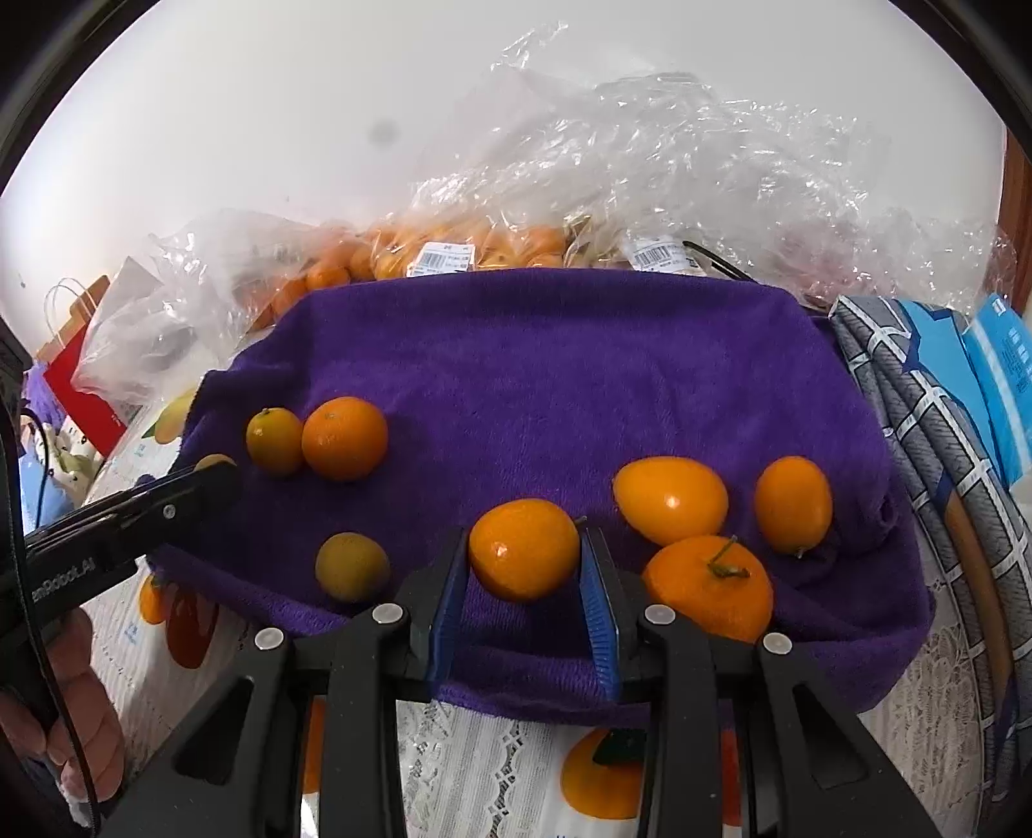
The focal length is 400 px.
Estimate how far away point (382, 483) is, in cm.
16.9
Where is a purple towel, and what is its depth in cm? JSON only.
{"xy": [548, 361], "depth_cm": 21.4}
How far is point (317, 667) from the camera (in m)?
0.062
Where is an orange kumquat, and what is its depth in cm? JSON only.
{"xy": [524, 548], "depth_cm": 10.4}
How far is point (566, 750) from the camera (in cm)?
9.7
